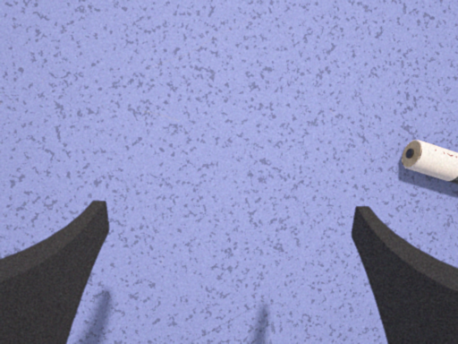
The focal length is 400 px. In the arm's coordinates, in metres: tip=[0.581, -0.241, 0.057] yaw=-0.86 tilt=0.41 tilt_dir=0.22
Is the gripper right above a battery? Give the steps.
Battery: pixel (431, 160)
Spot straight below the gripper: (199, 188)
Error right in the picture ≈ 0.105 m
Error up in the picture ≈ 0.015 m
Picture right, in the arm's axes = (cos(yaw), sin(yaw)) = (cos(-0.86), sin(-0.86)) = (0.652, -0.758)
Picture up, in the arm's axes = (-sin(yaw), cos(yaw)) = (0.758, 0.652)
Move = error right × picture right + error up × picture up = 0.105 × (0.652, -0.758) + 0.015 × (0.758, 0.652) = (0.080, -0.070) m
New position = tip + move = (0.581, -0.241) + (0.080, -0.070) = (0.661, -0.311) m
Distance to move = √(0.080² + (-0.070)²) = 0.106 m
Lined up (within 0.02 m)? 0.106 ≥ 0.02, so no
